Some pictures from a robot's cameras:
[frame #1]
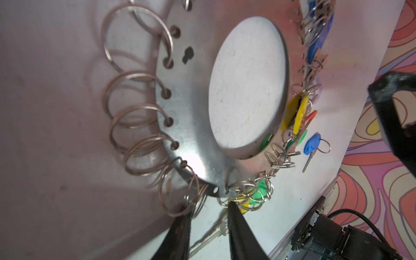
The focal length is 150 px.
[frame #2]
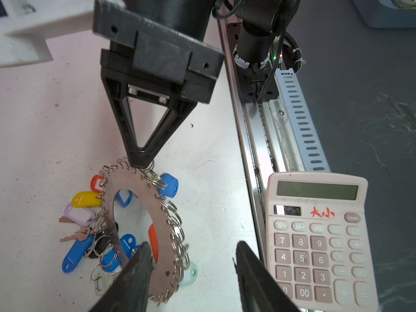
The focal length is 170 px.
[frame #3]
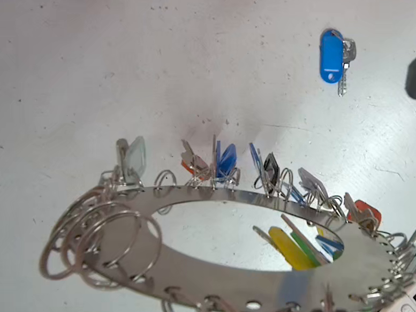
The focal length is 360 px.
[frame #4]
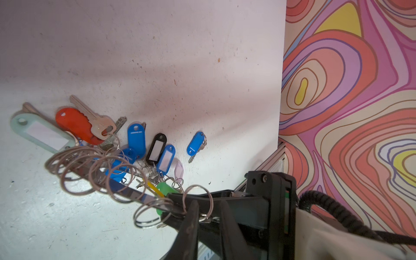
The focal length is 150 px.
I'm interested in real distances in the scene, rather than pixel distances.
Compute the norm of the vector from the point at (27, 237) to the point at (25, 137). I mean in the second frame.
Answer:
As the crow flies, the point at (27, 237) to the point at (25, 137) is 16 cm.
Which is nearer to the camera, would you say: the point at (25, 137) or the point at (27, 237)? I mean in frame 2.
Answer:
Between the point at (25, 137) and the point at (27, 237), the one closer to the camera is the point at (27, 237).
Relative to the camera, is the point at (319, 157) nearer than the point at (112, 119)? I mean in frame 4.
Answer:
No.
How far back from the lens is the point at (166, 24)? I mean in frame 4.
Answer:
By my estimate, the point at (166, 24) is 21 cm from the camera.
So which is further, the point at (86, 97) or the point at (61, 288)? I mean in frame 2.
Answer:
Out of the point at (86, 97) and the point at (61, 288), the one further from the camera is the point at (86, 97).
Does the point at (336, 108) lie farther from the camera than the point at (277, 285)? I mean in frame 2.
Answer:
Yes.
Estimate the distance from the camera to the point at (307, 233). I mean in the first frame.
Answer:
The estimated depth of the point at (307, 233) from the camera is 37 cm.
